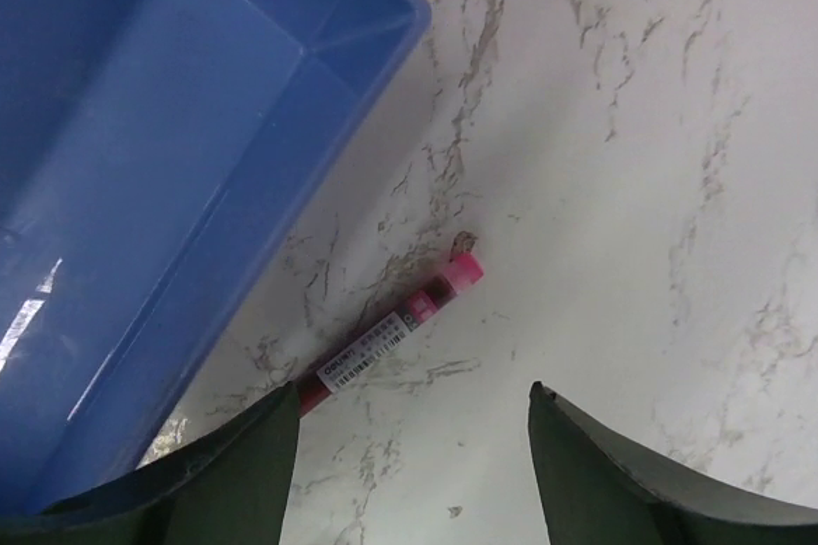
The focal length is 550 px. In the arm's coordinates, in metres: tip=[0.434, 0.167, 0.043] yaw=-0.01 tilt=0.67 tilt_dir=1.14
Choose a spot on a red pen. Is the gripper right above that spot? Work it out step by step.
Red pen: pixel (464, 271)
Going straight down, the gripper lands at: (384, 366)
Gap right in the image ≈ 0.025 m
Gap up in the image ≈ 0.031 m
Image right, in the arm's axes = (cos(yaw), sin(yaw)) = (cos(-0.01), sin(-0.01)) = (1.000, -0.010)
Image up, in the arm's axes = (-sin(yaw), cos(yaw)) = (0.010, 1.000)
Move = gap right × image right + gap up × image up = 0.025 × (1.000, -0.010) + 0.031 × (0.010, 1.000) = (0.025, 0.031) m
Target = tip + move = (0.434, 0.167) + (0.025, 0.031) = (0.459, 0.198) m
Length of the move = √(0.025² + 0.031²) = 0.040 m
Lined up (within 0.02 m)? 0.040 ≥ 0.02, so no
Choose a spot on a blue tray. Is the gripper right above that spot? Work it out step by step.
Blue tray: pixel (161, 126)
Going straight down, the gripper lands at: (384, 366)
Gap right in the image ≈ -0.057 m
Gap up in the image ≈ 0.072 m
Image right, in the arm's axes = (cos(yaw), sin(yaw)) = (cos(-0.01), sin(-0.01)) = (1.000, -0.010)
Image up, in the arm's axes = (-sin(yaw), cos(yaw)) = (0.010, 1.000)
Move = gap right × image right + gap up × image up = -0.057 × (1.000, -0.010) + 0.072 × (0.010, 1.000) = (-0.056, 0.073) m
Target = tip + move = (0.434, 0.167) + (-0.056, 0.073) = (0.378, 0.240) m
Length of the move = √((-0.056)² + 0.073²) = 0.092 m
Lined up (within 0.02 m)? 0.092 ≥ 0.02, so no
